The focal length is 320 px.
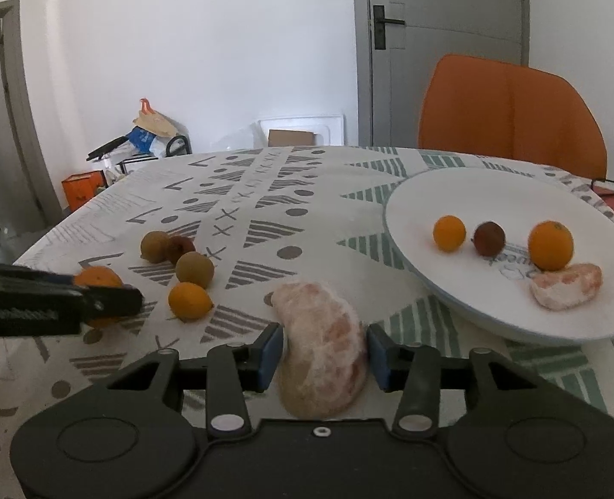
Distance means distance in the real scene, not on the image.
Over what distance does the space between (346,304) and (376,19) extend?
1603 millimetres

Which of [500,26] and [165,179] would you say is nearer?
[165,179]

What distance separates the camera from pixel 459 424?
0.051 metres

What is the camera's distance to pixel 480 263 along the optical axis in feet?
0.683

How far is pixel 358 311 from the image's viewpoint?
0.188 meters

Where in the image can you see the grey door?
[441, 13]

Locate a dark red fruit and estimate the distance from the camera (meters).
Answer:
[489,239], 0.205 meters

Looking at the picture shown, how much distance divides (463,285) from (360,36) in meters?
1.546

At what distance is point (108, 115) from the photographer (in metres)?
1.796

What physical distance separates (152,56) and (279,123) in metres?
0.941

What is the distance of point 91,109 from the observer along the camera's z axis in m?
1.788

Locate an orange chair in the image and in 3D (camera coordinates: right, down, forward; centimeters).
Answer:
(510,108), at (46.3, -32.8, 57.5)

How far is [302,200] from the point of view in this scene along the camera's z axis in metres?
0.306

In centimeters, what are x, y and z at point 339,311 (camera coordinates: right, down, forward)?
(1.5, 2.8, 14.2)

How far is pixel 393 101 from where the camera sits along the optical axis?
146.1 cm

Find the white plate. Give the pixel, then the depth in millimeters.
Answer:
(485, 194), 256 millimeters

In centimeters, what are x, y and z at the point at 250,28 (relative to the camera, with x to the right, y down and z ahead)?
(-31.2, -116.1, 137.9)

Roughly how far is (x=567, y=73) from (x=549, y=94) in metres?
0.680

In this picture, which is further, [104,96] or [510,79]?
[104,96]

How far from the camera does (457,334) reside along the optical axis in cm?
16.5

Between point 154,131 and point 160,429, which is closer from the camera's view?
point 160,429

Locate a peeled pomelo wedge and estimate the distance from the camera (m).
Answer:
[324,348], 0.125 m
